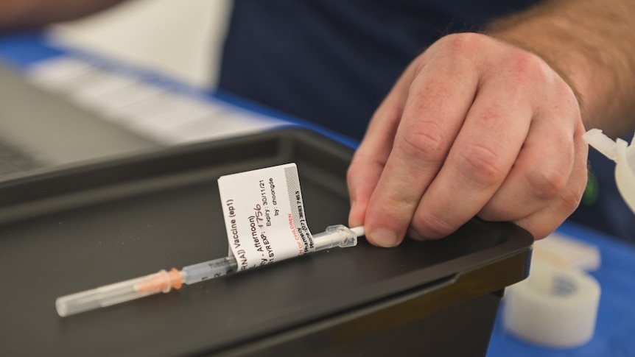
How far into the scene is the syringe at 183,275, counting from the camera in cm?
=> About 41.0cm.
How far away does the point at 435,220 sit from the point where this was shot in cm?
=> About 44.2cm.
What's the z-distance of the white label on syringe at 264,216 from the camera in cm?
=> About 41.3cm.
